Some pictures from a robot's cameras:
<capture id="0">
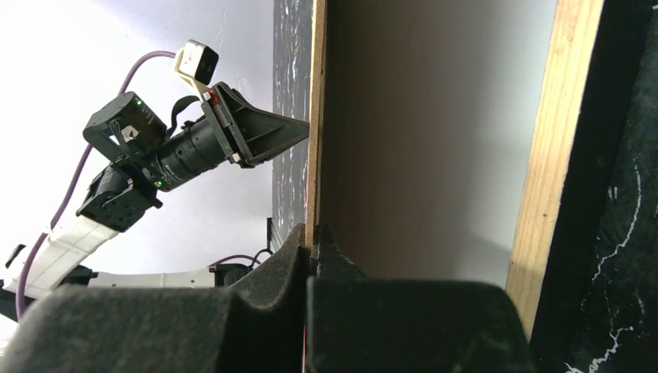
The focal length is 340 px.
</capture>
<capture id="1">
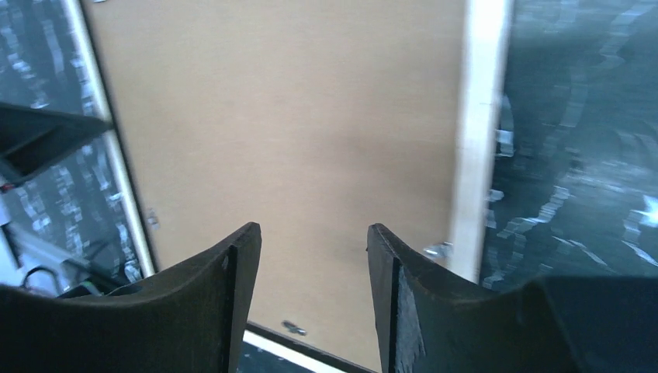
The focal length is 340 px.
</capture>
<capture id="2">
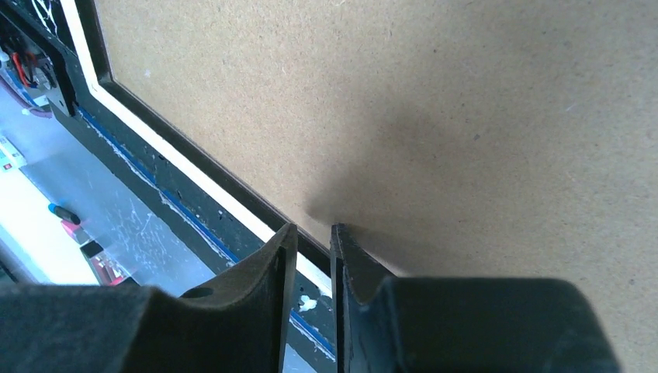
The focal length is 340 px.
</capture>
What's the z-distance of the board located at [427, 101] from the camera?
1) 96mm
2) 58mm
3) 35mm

1

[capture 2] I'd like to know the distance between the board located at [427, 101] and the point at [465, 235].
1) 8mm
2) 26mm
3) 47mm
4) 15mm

3

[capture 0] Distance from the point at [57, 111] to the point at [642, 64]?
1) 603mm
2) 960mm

2

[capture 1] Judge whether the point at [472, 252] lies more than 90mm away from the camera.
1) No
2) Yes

2

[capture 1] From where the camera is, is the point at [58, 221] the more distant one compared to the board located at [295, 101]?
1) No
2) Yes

2

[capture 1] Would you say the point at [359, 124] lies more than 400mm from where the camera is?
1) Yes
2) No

2

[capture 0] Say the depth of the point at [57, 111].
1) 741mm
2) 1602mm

1

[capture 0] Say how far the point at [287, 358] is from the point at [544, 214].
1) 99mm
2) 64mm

1

